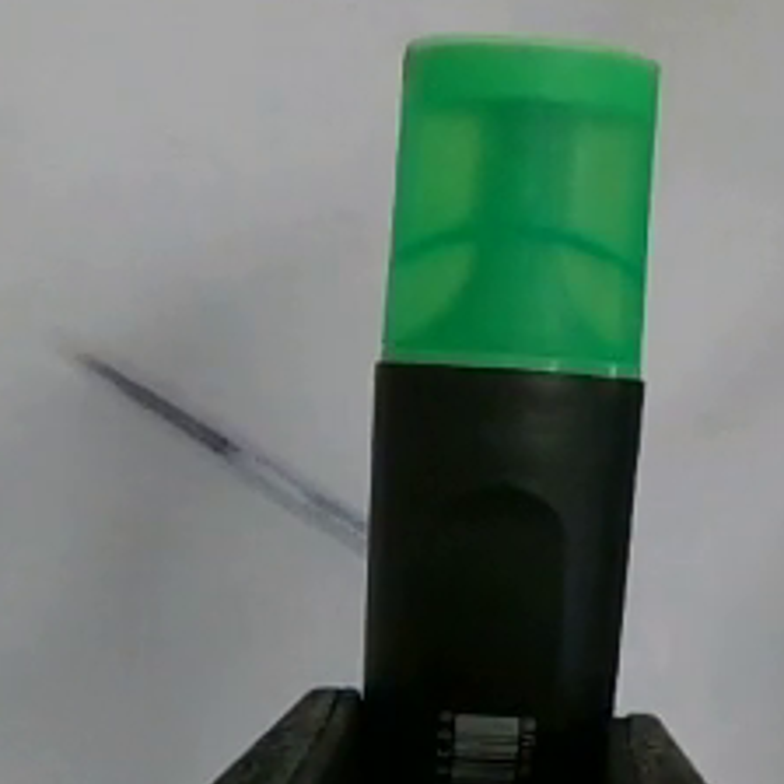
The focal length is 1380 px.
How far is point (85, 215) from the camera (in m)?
0.36
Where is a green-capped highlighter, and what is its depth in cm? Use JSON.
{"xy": [509, 397], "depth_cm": 13.6}
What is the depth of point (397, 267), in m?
0.14
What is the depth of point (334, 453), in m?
0.40
